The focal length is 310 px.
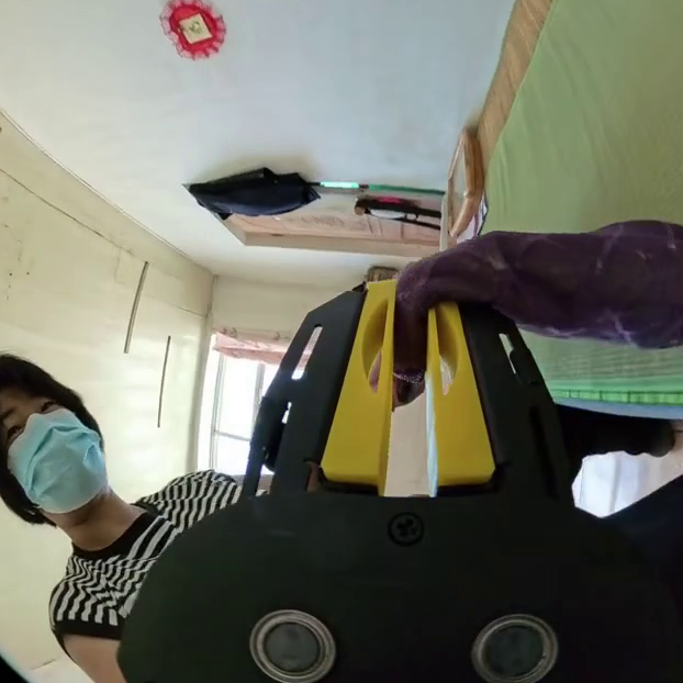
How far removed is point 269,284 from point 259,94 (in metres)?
3.299

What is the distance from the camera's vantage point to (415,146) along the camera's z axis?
158.6 cm

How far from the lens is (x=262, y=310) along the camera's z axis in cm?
457.4

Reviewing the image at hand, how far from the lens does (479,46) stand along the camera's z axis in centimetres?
83.9

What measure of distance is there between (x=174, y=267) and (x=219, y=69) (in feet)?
10.344

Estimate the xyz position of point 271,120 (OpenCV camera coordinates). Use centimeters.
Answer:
(-48.9, -131.8, 156.8)

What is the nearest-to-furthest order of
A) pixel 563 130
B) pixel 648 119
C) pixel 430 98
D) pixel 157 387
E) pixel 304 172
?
pixel 648 119
pixel 563 130
pixel 430 98
pixel 304 172
pixel 157 387

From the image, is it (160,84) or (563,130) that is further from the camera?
(160,84)

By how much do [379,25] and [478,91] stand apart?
0.593 metres

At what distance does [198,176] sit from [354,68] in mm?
1678

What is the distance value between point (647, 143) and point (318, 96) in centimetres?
162.2

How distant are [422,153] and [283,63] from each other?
3.252ft

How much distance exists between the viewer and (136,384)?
3489mm

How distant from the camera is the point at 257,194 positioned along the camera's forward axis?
225.9 centimetres

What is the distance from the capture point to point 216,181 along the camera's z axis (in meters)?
2.291

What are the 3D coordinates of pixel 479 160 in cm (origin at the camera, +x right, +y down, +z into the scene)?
(67.9, -91.1, 127.0)

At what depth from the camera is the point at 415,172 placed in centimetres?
184.1

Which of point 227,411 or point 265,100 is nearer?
point 265,100

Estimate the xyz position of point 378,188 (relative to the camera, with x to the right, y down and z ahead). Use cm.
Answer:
(24.7, -112.7, 207.8)

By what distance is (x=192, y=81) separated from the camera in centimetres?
128.2

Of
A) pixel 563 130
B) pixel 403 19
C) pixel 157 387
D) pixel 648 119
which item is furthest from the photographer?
pixel 157 387

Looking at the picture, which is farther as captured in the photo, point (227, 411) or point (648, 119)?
point (227, 411)

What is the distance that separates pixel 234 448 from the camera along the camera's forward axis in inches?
181.87
